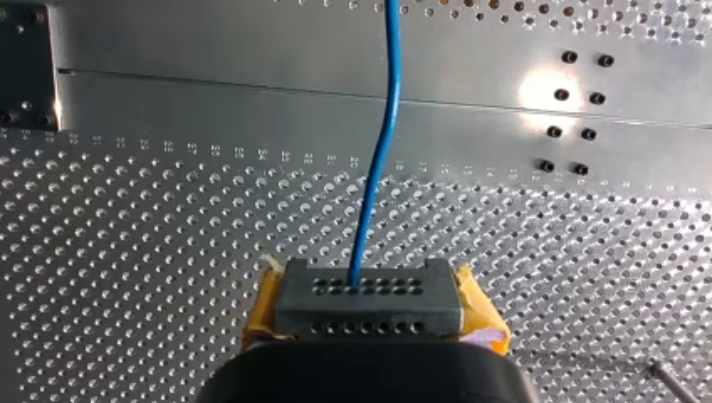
Pixel [81, 66] lies at roughly 41 centimetres from the camera.
The camera sees pixel [528, 271] at a depth of 47 centimetres.
Pixel [303, 37] is at a depth of 41 centimetres.
